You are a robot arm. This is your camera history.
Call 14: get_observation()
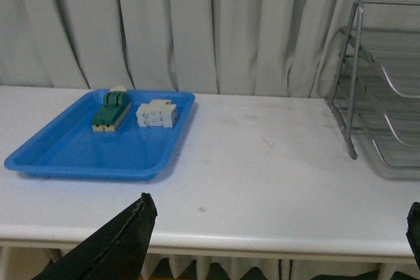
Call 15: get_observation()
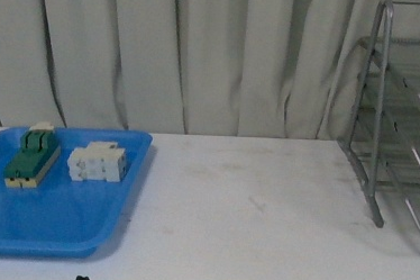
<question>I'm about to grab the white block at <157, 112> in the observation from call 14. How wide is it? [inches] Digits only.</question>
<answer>3</answer>
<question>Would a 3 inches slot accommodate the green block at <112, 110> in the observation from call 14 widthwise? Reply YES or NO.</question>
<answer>YES.</answer>
